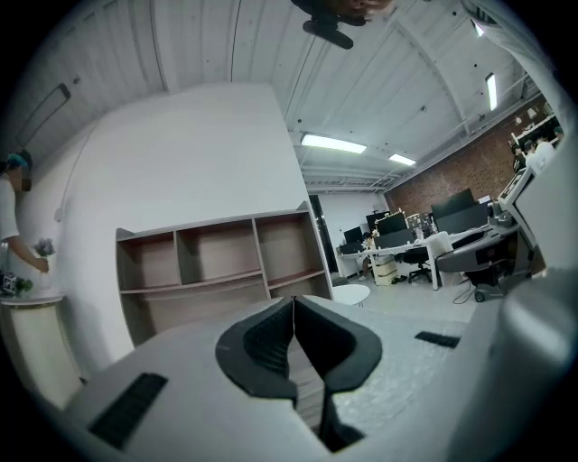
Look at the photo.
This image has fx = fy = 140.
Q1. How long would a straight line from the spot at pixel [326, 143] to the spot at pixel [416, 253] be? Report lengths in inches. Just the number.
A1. 102.3

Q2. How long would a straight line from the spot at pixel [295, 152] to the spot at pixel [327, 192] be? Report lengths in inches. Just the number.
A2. 90.9

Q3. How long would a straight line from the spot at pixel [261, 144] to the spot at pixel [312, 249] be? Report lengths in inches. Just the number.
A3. 28.9

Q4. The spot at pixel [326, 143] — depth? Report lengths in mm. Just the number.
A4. 1776

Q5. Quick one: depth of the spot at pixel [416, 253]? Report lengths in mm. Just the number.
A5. 2082

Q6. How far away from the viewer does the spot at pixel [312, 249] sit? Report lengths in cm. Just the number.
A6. 64.7

